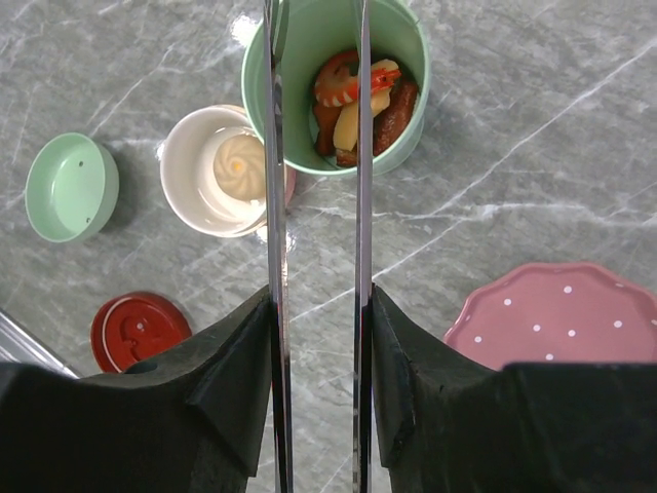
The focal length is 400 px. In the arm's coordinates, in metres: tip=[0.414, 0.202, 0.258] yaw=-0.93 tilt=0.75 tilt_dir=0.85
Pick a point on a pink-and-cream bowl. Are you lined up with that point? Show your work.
Pink-and-cream bowl: at (189, 166)
Going straight down, the gripper lands at: (382, 227)
Gap right in the image ≈ -0.179 m
Gap up in the image ≈ 0.058 m
Image right, in the arm's axes = (cos(yaw), sin(yaw)) = (cos(-0.93), sin(-0.93)) = (0.598, -0.802)
Image up, in the arm's axes = (-sin(yaw), cos(yaw)) = (0.802, 0.598)
Move = gap right * image right + gap up * image up = -0.179 * (0.598, -0.802) + 0.058 * (0.802, 0.598) = (-0.061, 0.178) m
Target = tip + move = (0.414, 0.202) + (-0.061, 0.178) = (0.353, 0.380) m
Length of the move = sqrt((-0.061)^2 + 0.178^2) = 0.188 m
Lined up (within 0.02 m)? 0.188 >= 0.02, so no
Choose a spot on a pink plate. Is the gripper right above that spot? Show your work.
Pink plate: at (565, 308)
Going straight down, the gripper lands at: (382, 227)
Gap right in the image ≈ 0.165 m
Gap up in the image ≈ -0.068 m
Image right, in the arm's axes = (cos(yaw), sin(yaw)) = (cos(-0.93), sin(-0.93)) = (0.598, -0.802)
Image up, in the arm's axes = (-sin(yaw), cos(yaw)) = (0.802, 0.598)
Move = gap right * image right + gap up * image up = 0.165 * (0.598, -0.802) + (-0.068) * (0.802, 0.598) = (0.044, -0.173) m
Target = tip + move = (0.414, 0.202) + (0.044, -0.173) = (0.458, 0.029) m
Length of the move = sqrt(0.044^2 + (-0.173)^2) = 0.179 m
Lined up (within 0.02 m)? 0.179 >= 0.02, so no
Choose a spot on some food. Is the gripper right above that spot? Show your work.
Food: at (349, 125)
Going straight down, the gripper lands at: (382, 227)
Gap right in the image ≈ -0.018 m
Gap up in the image ≈ 0.085 m
Image right, in the arm's axes = (cos(yaw), sin(yaw)) = (cos(-0.93), sin(-0.93)) = (0.598, -0.802)
Image up, in the arm's axes = (-sin(yaw), cos(yaw)) = (0.802, 0.598)
Move = gap right * image right + gap up * image up = -0.018 * (0.598, -0.802) + 0.085 * (0.802, 0.598) = (0.057, 0.065) m
Target = tip + move = (0.414, 0.202) + (0.057, 0.065) = (0.471, 0.267) m
Length of the move = sqrt(0.057^2 + 0.065^2) = 0.086 m
Lined up (within 0.02 m)? 0.086 >= 0.02, so no
